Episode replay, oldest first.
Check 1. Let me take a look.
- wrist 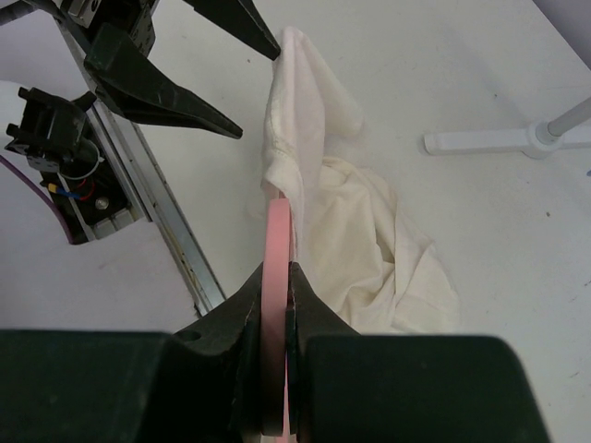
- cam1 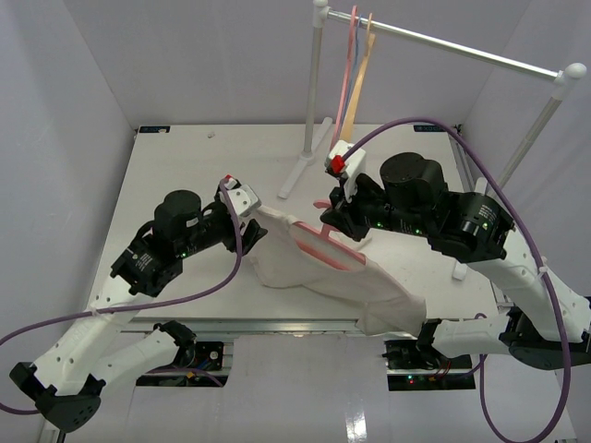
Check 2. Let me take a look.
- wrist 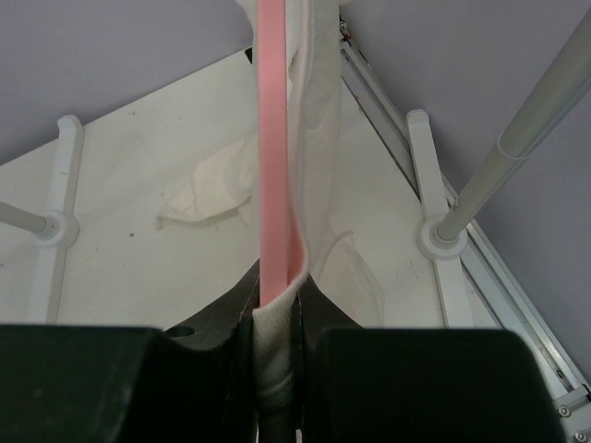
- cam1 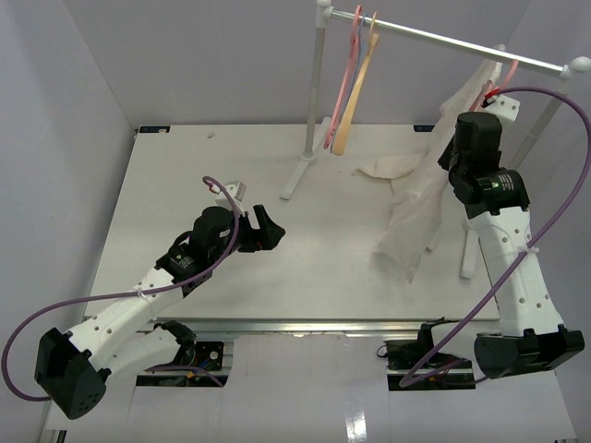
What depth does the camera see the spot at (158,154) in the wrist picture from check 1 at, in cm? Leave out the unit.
56.1
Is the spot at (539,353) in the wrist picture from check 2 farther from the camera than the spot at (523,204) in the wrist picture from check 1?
no
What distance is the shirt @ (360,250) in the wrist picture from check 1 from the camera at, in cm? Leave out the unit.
53.0
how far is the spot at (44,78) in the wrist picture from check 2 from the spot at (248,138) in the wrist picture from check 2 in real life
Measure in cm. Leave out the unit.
29.8
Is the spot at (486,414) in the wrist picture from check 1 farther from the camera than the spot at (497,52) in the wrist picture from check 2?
no
